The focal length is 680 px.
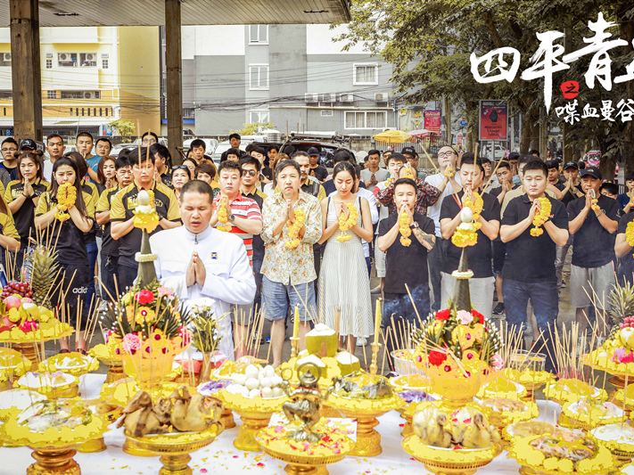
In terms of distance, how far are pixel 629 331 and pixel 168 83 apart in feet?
21.0

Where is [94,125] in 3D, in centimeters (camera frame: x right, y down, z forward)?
(-914, -463, 2836)

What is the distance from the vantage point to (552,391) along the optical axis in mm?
2714

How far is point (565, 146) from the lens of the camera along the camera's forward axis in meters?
10.6

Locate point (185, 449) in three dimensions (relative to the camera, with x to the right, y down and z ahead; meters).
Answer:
(-0.40, 0.65, 2.09)

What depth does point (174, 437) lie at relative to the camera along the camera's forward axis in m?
2.12

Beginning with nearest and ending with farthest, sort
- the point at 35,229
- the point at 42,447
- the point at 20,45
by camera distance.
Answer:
the point at 42,447, the point at 35,229, the point at 20,45

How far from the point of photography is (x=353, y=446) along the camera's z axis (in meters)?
2.20

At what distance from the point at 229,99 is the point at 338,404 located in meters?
31.5

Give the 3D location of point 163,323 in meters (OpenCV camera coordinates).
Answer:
(-0.58, 0.33, 2.58)

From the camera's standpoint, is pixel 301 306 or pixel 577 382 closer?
pixel 577 382

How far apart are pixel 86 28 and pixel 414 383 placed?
2840 centimetres

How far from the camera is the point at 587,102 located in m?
8.28

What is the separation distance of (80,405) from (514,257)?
277cm

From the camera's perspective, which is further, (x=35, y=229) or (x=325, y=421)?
(x=35, y=229)

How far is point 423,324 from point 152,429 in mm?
1005

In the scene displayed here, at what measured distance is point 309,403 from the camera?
2173 millimetres

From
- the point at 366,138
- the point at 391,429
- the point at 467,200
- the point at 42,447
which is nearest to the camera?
the point at 42,447

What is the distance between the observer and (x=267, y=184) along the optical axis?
618cm

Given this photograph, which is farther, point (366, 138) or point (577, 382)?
point (366, 138)

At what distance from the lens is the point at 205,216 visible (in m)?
3.17

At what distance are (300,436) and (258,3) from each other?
272 inches

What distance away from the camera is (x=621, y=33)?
738 centimetres
